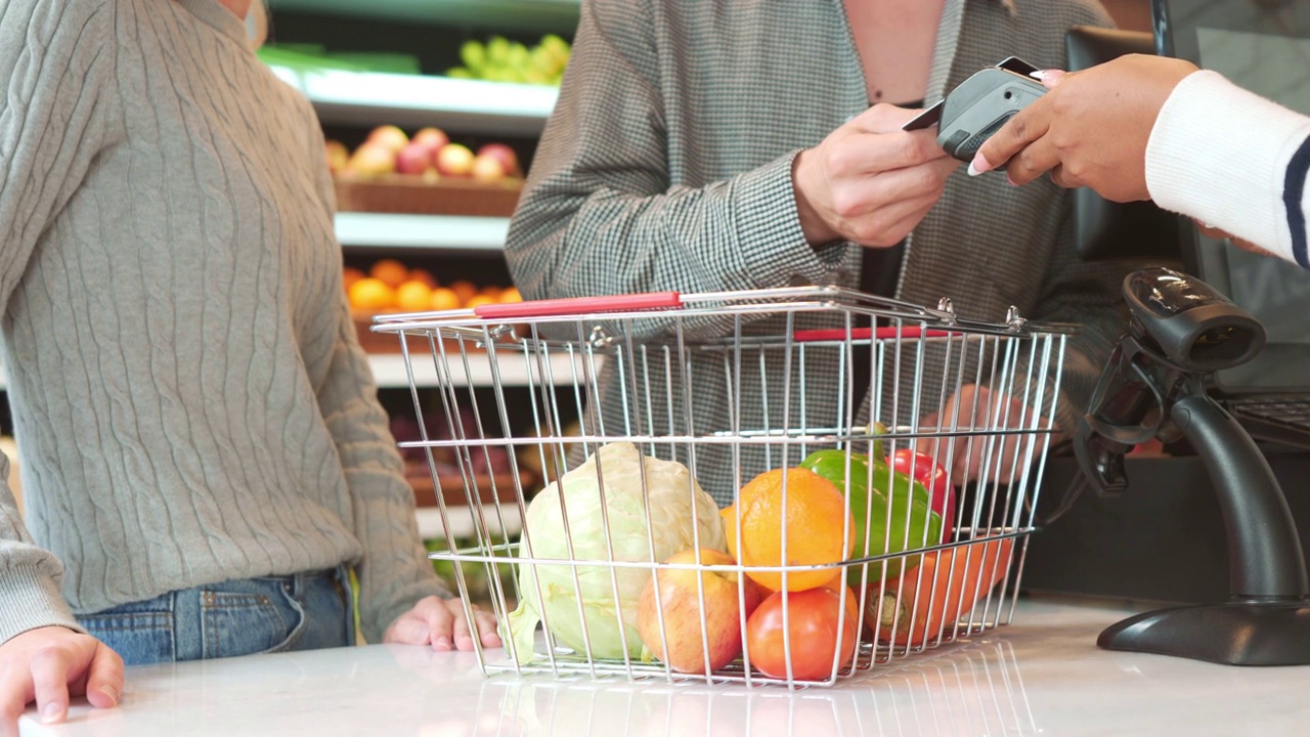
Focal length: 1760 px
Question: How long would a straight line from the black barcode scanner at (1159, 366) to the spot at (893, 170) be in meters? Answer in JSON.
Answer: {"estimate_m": 0.24}

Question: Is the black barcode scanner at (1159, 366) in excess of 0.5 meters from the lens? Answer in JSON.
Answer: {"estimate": true}

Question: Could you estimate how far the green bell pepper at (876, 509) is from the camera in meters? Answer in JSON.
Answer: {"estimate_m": 1.09}

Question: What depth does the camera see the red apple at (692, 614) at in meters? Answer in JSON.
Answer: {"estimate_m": 1.06}

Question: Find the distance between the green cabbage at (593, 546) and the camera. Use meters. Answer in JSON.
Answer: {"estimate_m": 1.09}

